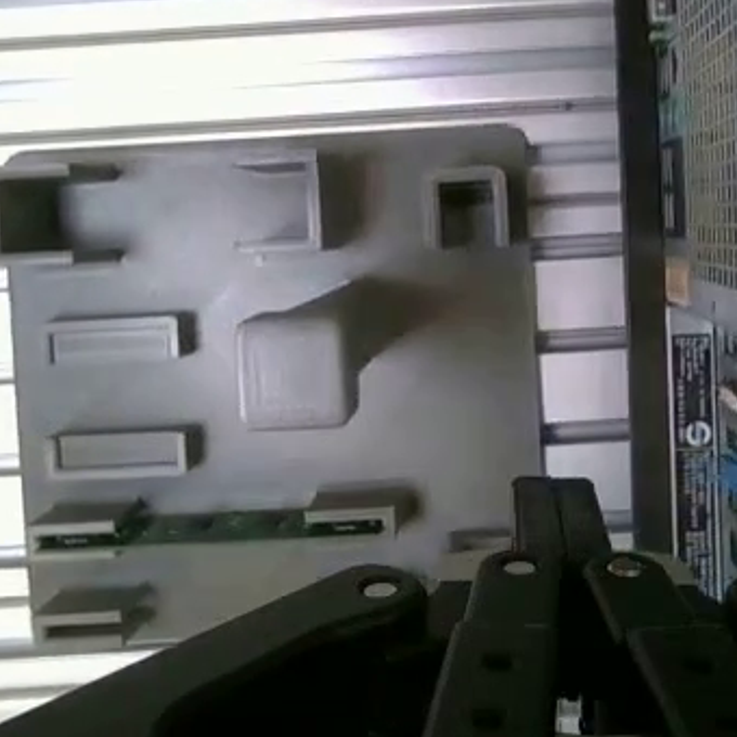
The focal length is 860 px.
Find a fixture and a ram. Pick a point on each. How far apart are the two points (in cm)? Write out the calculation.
Fixture: at (380, 254), depth ≈ 35.2 cm
Ram: at (220, 527), depth ≈ 34.9 cm
Offset across the image ≈ 13.0 cm
Depth offset = 35.2 - 34.9 = 0.3 cm
Straight-line distance = sqrt(offset across the image^2 + depth offset^2) = sqrt(13.0^2 + 0.3^2) = 13.0 cm
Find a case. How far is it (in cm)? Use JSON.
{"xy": [729, 35], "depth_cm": 24.3}
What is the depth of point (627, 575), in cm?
10.7
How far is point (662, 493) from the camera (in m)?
0.35
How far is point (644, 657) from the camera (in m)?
0.08
